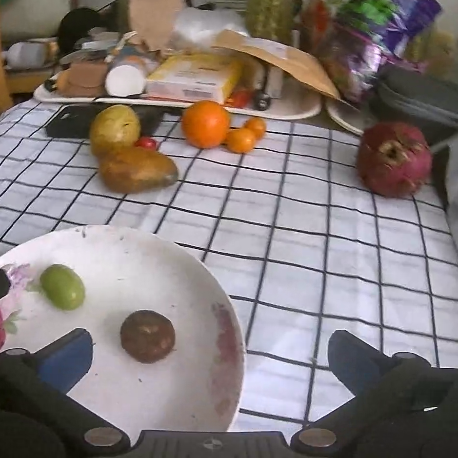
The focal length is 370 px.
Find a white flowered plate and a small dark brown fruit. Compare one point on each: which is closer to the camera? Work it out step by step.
White flowered plate: pixel (128, 269), depth ≈ 25.8 cm
Small dark brown fruit: pixel (147, 332), depth ≈ 21.0 cm
Depths: 21.0 < 25.8
Closer to the camera: small dark brown fruit
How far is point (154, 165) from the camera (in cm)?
32.2
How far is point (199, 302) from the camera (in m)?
0.232
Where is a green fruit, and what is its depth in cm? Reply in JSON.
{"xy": [63, 287], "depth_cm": 23.0}
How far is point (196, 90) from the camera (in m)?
0.444
